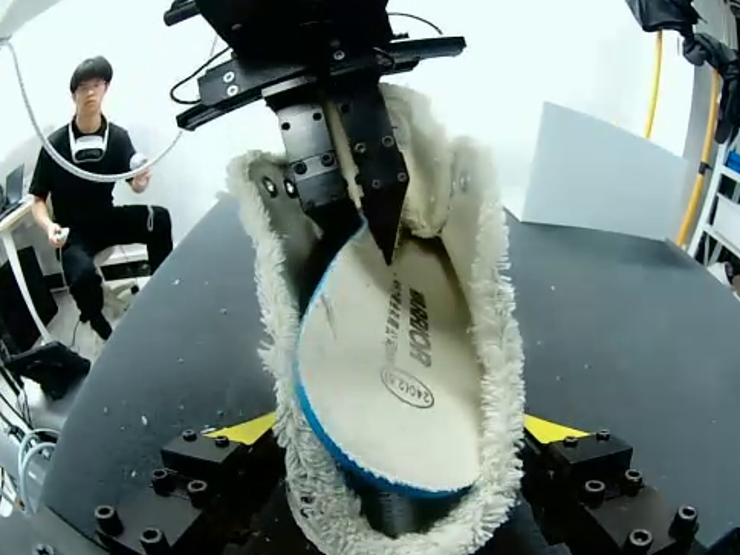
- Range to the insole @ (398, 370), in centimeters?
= 9.2
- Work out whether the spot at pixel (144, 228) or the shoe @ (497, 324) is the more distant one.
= spot at pixel (144, 228)
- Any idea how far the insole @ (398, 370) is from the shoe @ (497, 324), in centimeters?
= 3.3
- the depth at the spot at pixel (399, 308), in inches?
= 4.6
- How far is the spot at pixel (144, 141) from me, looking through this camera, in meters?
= 1.252
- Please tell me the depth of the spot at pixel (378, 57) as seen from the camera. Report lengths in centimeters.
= 11.5
